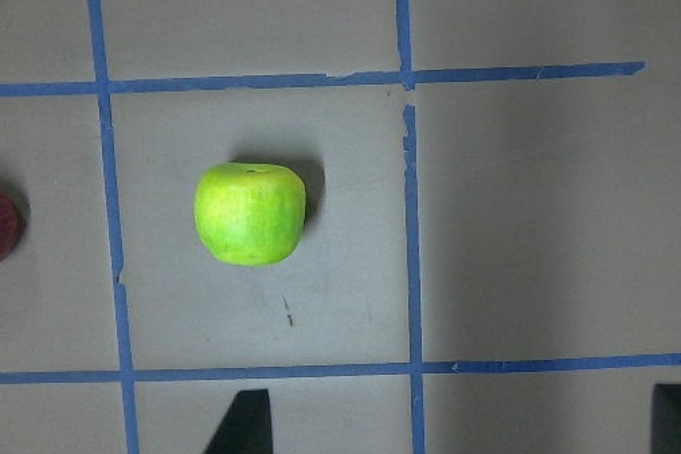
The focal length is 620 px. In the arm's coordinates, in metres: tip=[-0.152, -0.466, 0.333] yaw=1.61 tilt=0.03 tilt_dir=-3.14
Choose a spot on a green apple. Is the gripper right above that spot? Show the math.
Green apple: at (249, 206)
Spot straight below the gripper: (427, 214)
Error right in the image: about -0.122 m
Error up in the image: about 0.019 m
Image right, in the arm's axes = (cos(yaw), sin(yaw)) = (cos(1.61), sin(1.61)) = (-0.039, 0.999)
Image up, in the arm's axes = (-sin(yaw), cos(yaw)) = (-0.999, -0.039)
Move = error right * image right + error up * image up = -0.122 * (-0.039, 0.999) + 0.019 * (-0.999, -0.039) = (-0.014, -0.123) m
Goal = tip + move = (-0.152, -0.466) + (-0.014, -0.123) = (-0.166, -0.589) m
Length of the move = sqrt((-0.014)^2 + (-0.123)^2) = 0.124 m
Lined up (within 0.02 m)? 0.124 >= 0.02, so no
